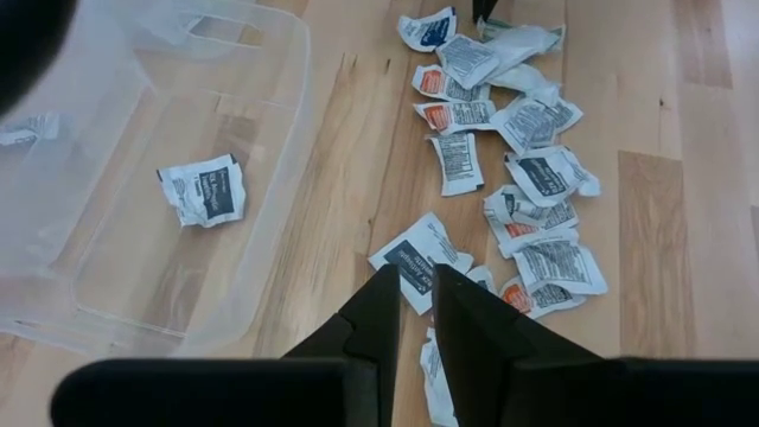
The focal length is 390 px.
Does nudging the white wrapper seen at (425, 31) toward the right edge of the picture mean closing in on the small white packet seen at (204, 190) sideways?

no

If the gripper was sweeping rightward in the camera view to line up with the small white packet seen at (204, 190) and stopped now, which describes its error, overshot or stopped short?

overshot

